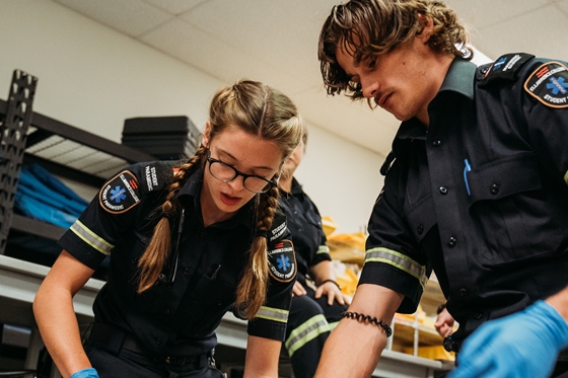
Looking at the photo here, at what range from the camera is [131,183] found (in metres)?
1.59

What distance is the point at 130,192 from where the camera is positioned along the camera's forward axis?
1.57 m

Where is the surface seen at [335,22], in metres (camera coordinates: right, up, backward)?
(0.09, 0.31, -1.36)

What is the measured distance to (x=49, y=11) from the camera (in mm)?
4260

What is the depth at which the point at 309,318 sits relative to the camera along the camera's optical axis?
2.85 meters

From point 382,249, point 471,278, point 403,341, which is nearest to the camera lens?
point 471,278

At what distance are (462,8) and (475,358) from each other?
3478 mm

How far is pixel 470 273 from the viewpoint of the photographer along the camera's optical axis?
112 centimetres

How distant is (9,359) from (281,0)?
7.93 ft

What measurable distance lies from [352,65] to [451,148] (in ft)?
0.83

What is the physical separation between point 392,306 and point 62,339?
26.3 inches

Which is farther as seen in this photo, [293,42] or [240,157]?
[293,42]

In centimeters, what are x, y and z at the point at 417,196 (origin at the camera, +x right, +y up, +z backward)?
(24, -1, -129)

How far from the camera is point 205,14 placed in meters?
4.30

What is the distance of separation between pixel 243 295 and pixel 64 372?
1.34ft

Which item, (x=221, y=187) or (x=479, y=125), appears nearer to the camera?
(x=479, y=125)

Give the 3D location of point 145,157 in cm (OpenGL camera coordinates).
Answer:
(-72, 16, -371)

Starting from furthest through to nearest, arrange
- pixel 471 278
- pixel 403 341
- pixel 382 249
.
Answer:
pixel 403 341 > pixel 382 249 > pixel 471 278

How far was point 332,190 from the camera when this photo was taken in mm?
5705

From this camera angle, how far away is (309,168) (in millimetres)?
5571

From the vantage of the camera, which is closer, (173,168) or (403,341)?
(173,168)

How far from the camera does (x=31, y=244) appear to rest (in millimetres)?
3278

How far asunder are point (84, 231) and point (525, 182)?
0.91 m
